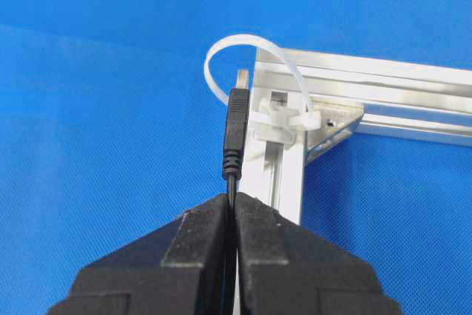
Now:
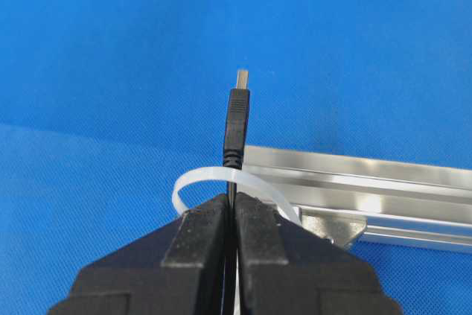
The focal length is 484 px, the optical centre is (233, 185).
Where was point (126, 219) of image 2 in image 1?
[161, 109]
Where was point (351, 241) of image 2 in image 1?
[348, 126]
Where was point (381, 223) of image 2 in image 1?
[381, 111]
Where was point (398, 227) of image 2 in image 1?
[392, 116]
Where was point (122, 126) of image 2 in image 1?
[156, 35]
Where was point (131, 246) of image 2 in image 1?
on the gripper
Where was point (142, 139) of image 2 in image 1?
[174, 47]
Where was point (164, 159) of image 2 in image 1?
[192, 63]
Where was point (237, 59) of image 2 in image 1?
out of view
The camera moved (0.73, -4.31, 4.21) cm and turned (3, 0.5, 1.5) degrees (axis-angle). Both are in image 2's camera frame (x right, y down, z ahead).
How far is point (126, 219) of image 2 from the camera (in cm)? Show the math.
Same point in image 1: (161, 109)
Lens distortion: small
With the camera's turn undone = (161, 109) rotated by (-3, -0.5, -1.5) degrees = (156, 137)
Shift in y = 137 - 219 = -82 px
Pixels from centre = 137 - 185 = -48 px
Depth = (focal length × move down - pixels from centre × move ahead) / shift = (484 × (-4.31) - (-48) × 4.21) / (-82) = (-2086.04 - (-202.08)) / (-82) = -1883.96 / (-82) = 23.0 cm
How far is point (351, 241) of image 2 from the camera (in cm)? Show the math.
Same point in image 1: (348, 126)
Lens distortion: small
With the camera's turn undone = (348, 126) rotated by (-3, -0.5, -1.5) degrees = (342, 149)
Shift in y = 149 - 241 = -92 px
Pixels from centre = 149 - 185 = -36 px
Depth = (focal length × move down - pixels from centre × move ahead) / shift = (484 × (-4.31) - (-36) × 4.21) / (-92) = (-2086.04 - (-151.56)) / (-92) = -1934.48 / (-92) = 21.0 cm
